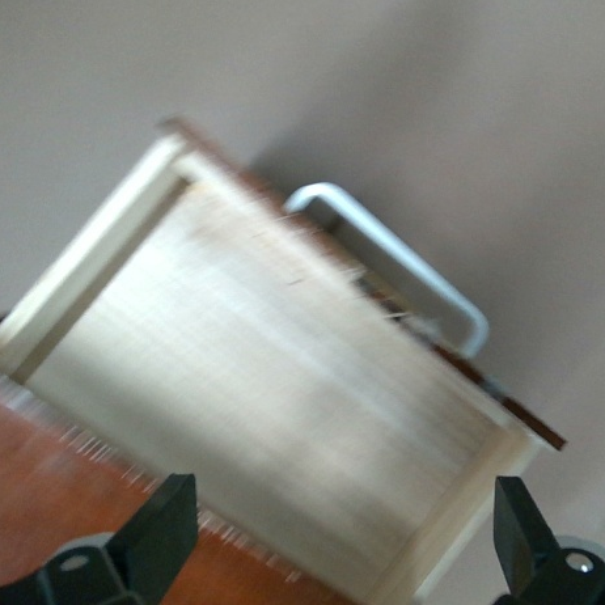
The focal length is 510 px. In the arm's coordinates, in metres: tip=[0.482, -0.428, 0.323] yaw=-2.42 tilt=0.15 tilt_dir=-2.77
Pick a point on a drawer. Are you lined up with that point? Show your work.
Drawer: at (282, 384)
Spot straight below the gripper: (324, 343)
Offset right in the picture ≈ -0.031 m
Offset up in the picture ≈ -0.028 m
Picture right, in the arm's axes = (cos(yaw), sin(yaw)) = (cos(-2.42), sin(-2.42)) = (-0.751, -0.661)
Picture up, in the arm's axes = (-sin(yaw), cos(yaw)) = (0.661, -0.751)
Move = offset right × picture right + offset up × picture up = -0.031 × (-0.751, -0.661) + (-0.028) × (0.661, -0.751) = (0.005, 0.042) m
Goal = tip + move = (0.482, -0.428) + (0.005, 0.042) = (0.487, -0.386) m
Distance to move = √(0.005² + 0.042²) = 0.042 m
Lined up (within 0.02 m)? 0.042 ≥ 0.02, so no
